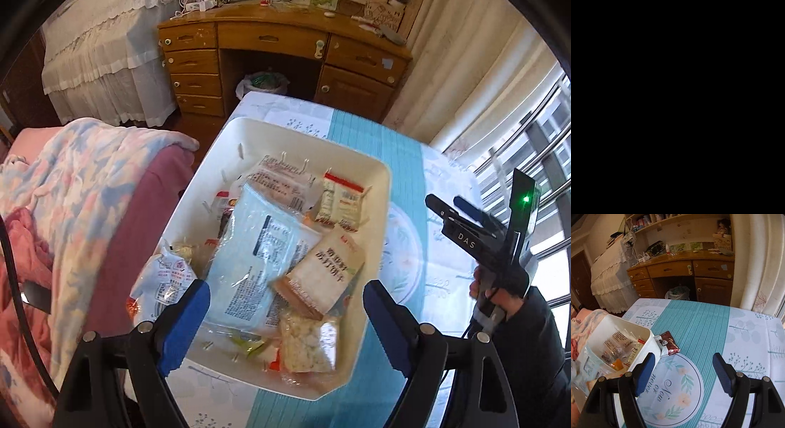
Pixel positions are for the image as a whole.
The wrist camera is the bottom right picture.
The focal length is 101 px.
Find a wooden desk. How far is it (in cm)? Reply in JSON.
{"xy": [683, 270], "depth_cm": 77.1}
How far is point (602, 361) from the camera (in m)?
0.176
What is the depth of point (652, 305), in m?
0.412
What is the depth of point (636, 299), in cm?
134.0
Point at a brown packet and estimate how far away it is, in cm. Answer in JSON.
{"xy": [669, 344], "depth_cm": 25.8}
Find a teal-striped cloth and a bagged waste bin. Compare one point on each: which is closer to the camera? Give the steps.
Teal-striped cloth: at (700, 321), depth ≈ 30.8 cm
Bagged waste bin: at (677, 293), depth ≈ 125.6 cm
Compare the depths: 30.8 < 125.6
Closer to the camera: teal-striped cloth
